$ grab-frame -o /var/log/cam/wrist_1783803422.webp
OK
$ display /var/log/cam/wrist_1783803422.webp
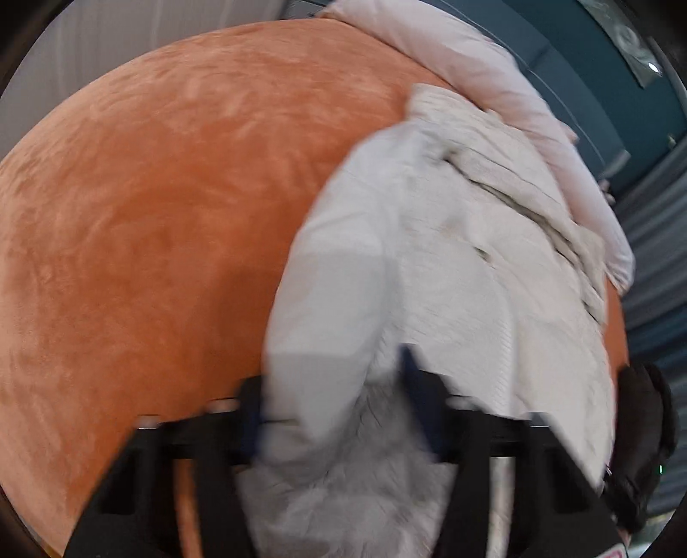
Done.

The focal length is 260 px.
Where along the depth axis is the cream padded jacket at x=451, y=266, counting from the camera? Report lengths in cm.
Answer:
16.3 centimetres.
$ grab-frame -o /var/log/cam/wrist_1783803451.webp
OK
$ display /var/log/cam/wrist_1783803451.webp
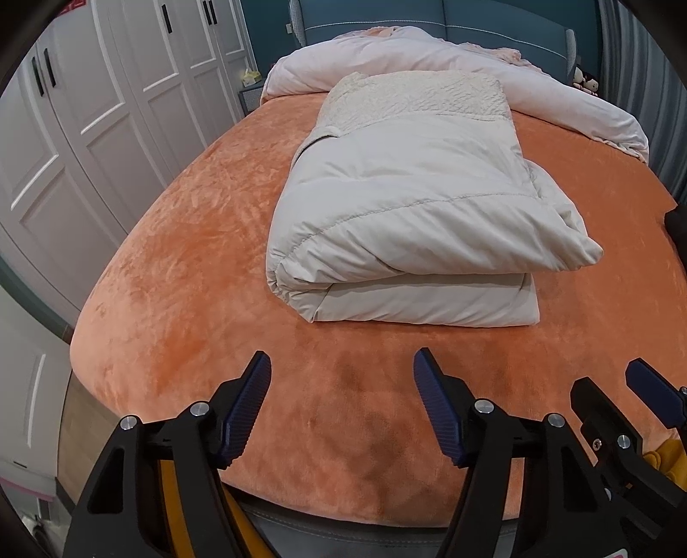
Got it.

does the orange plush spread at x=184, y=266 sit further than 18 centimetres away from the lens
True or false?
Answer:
True.
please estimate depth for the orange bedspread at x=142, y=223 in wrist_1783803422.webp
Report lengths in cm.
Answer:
12.3 centimetres.
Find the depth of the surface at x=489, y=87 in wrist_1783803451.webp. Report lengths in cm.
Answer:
21.4 centimetres.
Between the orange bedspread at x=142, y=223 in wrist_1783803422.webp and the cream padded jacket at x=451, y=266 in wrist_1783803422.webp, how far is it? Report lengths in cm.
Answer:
19.6 centimetres.
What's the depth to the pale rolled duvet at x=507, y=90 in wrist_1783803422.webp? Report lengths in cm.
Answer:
53.2 centimetres.
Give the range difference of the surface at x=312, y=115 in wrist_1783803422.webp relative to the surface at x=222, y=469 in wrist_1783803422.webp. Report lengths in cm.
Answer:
17.7 centimetres.
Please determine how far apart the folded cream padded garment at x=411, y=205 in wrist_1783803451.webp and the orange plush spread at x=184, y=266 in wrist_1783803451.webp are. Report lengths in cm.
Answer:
32.8 centimetres.
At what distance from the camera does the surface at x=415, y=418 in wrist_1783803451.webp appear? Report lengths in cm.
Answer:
20.0 centimetres.
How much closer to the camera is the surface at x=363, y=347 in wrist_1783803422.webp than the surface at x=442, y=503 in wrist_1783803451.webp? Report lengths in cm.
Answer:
5.0 centimetres.
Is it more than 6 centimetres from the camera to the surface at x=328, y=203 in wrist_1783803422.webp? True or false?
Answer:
True.
